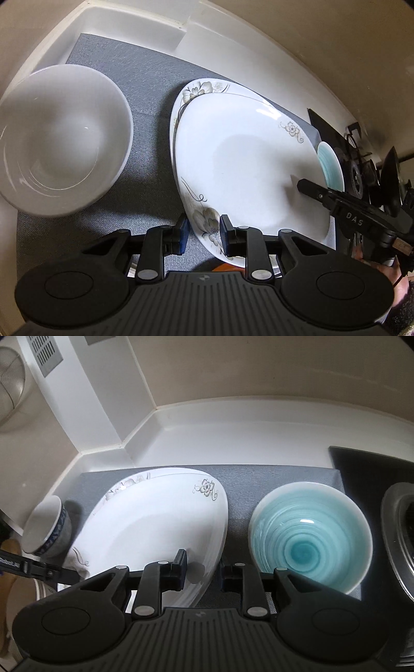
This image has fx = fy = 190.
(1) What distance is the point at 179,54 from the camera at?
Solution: ~257 mm
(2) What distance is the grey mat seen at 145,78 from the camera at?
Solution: ~206 mm
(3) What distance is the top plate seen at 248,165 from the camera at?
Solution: ~216 mm
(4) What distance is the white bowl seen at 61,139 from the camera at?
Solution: ~144 mm
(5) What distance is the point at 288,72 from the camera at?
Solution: ~412 mm
